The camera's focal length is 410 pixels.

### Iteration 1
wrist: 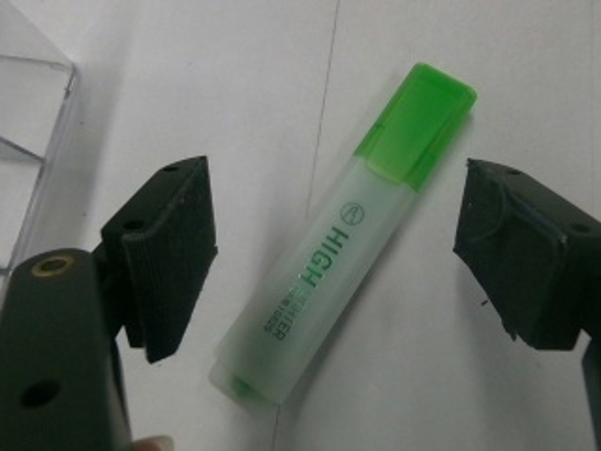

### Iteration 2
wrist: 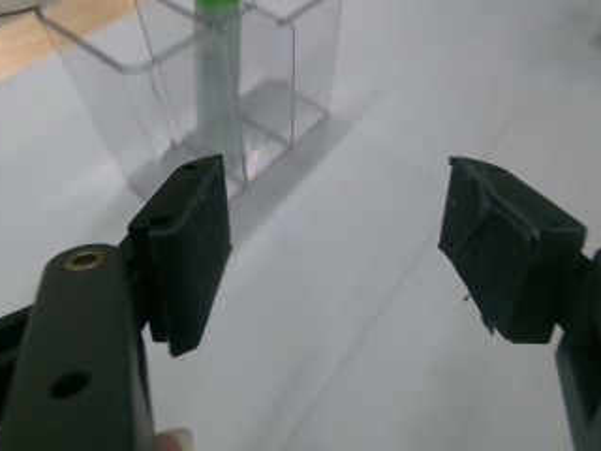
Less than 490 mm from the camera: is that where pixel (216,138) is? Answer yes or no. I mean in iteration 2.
yes
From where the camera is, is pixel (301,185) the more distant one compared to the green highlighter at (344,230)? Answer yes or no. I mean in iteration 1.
yes
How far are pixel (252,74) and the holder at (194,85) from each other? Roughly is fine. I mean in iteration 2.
35 mm
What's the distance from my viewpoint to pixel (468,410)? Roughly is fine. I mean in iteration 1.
122 mm
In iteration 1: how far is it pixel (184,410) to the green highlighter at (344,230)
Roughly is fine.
78 mm
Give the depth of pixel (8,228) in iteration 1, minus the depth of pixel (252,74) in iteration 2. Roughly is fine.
-36 mm
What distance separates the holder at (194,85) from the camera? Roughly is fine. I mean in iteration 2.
166 mm
